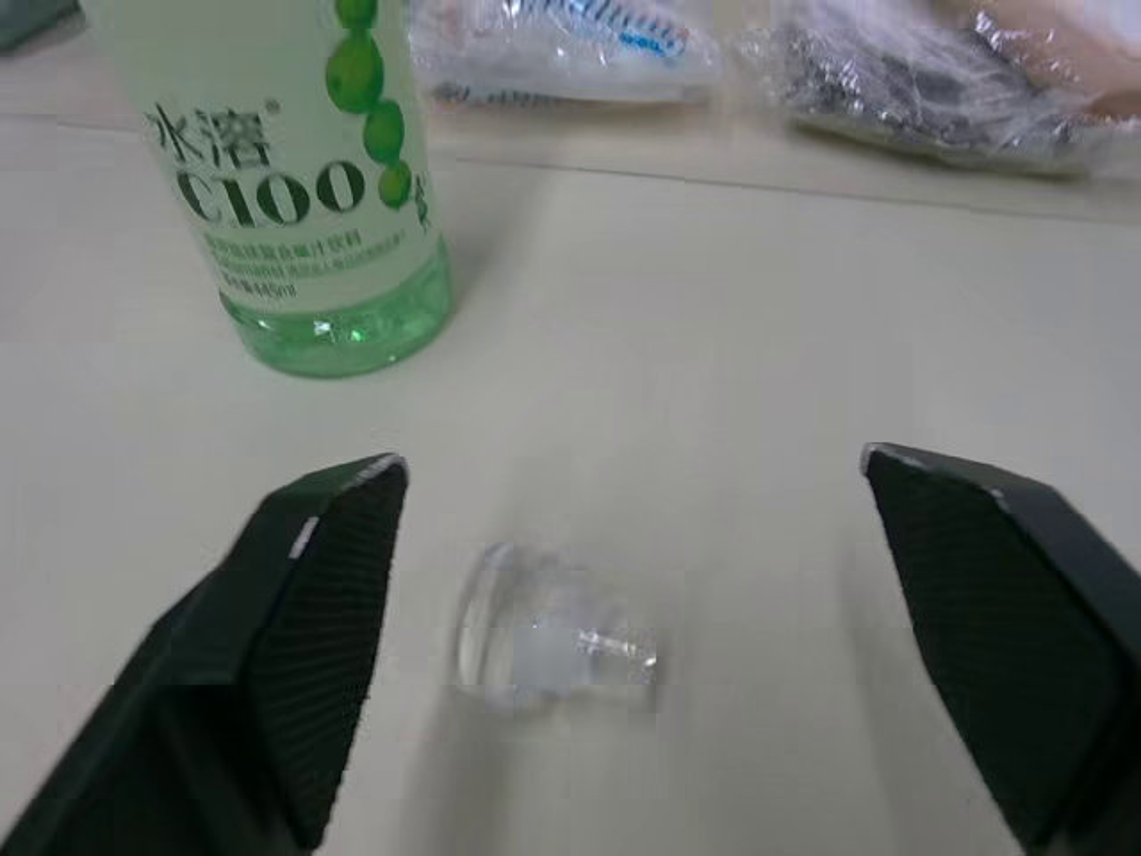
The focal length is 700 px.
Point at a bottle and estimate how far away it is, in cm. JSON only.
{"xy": [275, 106], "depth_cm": 13.3}
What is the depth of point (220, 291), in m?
0.172
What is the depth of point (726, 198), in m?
0.241
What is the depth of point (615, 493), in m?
0.153
